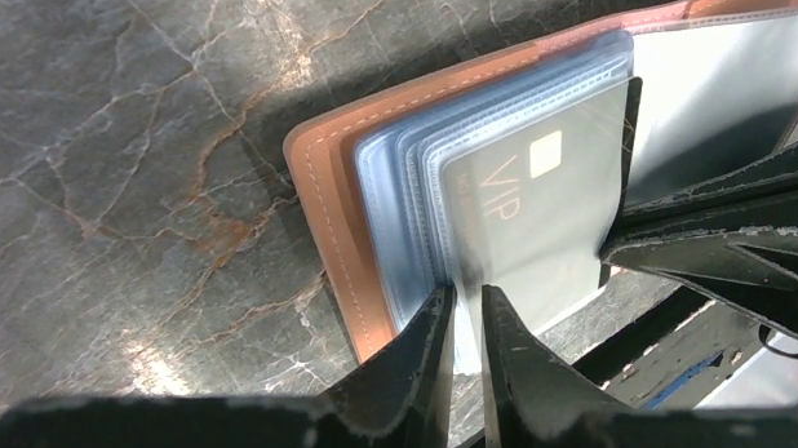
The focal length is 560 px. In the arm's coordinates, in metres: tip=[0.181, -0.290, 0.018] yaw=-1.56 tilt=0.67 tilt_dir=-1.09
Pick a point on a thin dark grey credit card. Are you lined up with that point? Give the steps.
Thin dark grey credit card: pixel (523, 213)
Spot straight below the gripper: (439, 272)
Gap right in the image ~ 0.014 m
Gap up in the image ~ 0.024 m
Image right, in the arm's axes = (cos(yaw), sin(yaw)) = (cos(-1.56), sin(-1.56)) = (0.011, -1.000)
Image up, in the arm's axes = (-sin(yaw), cos(yaw)) = (1.000, 0.011)
Move = gap right * image right + gap up * image up = 0.014 * (0.011, -1.000) + 0.024 * (1.000, 0.011) = (0.024, -0.014) m
Target = tip + move = (0.181, -0.290) + (0.024, -0.014) = (0.205, -0.304) m
Length of the move = sqrt(0.024**2 + (-0.014)**2) = 0.028 m
Lined up (within 0.02 m)? 0.028 >= 0.02, so no
